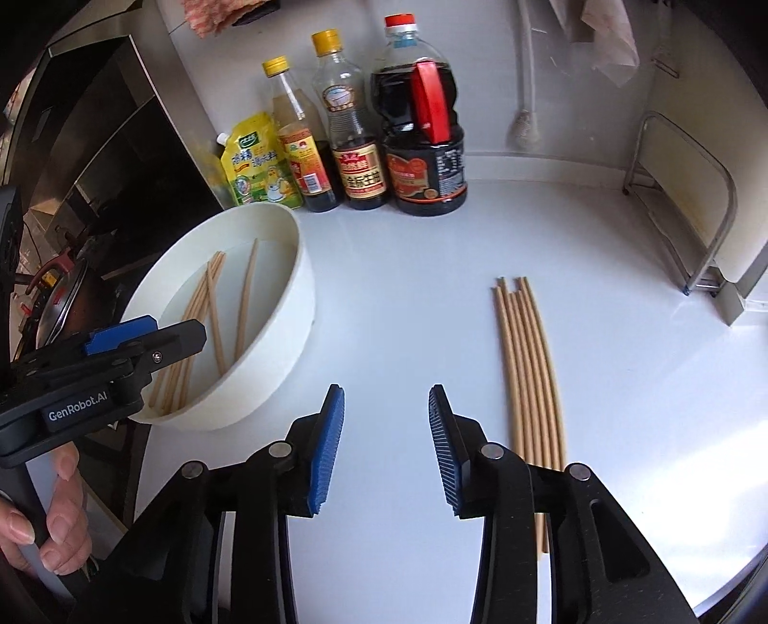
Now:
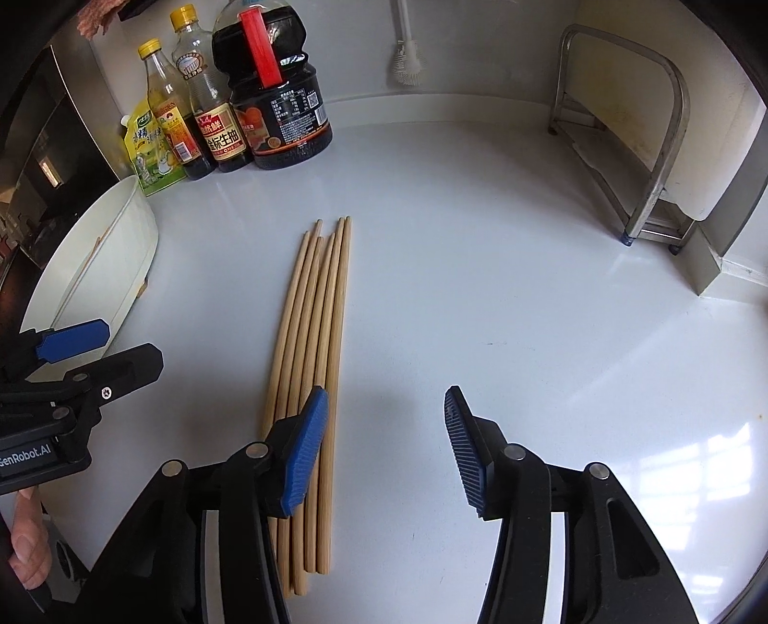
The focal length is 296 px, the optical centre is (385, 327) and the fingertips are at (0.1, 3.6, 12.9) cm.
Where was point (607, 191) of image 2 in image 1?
[674, 254]
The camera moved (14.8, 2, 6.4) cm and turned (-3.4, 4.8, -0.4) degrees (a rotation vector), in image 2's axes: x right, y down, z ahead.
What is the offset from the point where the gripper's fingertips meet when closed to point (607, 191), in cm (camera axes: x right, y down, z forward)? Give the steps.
Same point in image 1: (674, 254)
Lens distortion: too large to triangulate
Depth by eye ~ 19.3 cm
Right of the camera ~ 20.5 cm
Down from the camera ~ -12.5 cm
Offset = (right, down, depth) - fingertips = (20.5, -12.5, 19.3) - (0.1, 3.6, 12.9) = (20.4, -16.1, 6.4) cm
Between the fingers? no
